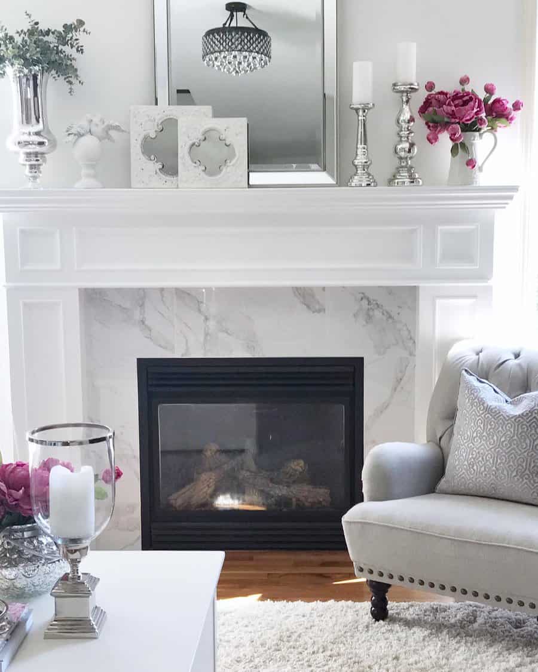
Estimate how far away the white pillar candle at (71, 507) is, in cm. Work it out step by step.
Endpoints: (67, 468), (67, 539)
Real size ≈ 13.4 cm
Apparent size = 539 - 468 = 71 px
Focal length ≈ 770 px
Depth = focal length * real size / apparent size = 770 * 13.4 / 71 = 145.3 cm
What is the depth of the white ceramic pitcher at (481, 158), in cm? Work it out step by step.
Endpoints: (482, 132), (457, 186)
Real size ≈ 22.6 cm
Apparent size = sqrt((482 - 457)^2 + (186 - 132)^2) = 60 px
Depth = focal length * real size / apparent size = 770 * 22.6 / 60 = 290.0 cm
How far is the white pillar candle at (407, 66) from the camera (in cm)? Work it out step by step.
Endpoints: (406, 42), (406, 85)
Real size ≈ 16.1 cm
Apparent size = 85 - 42 = 43 px
Depth = focal length * real size / apparent size = 770 * 16.1 / 43 = 288.3 cm
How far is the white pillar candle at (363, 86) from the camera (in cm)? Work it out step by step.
Endpoints: (362, 61), (362, 105)
Real size ≈ 16.4 cm
Apparent size = 105 - 61 = 44 px
Depth = focal length * real size / apparent size = 770 * 16.4 / 44 = 287.0 cm
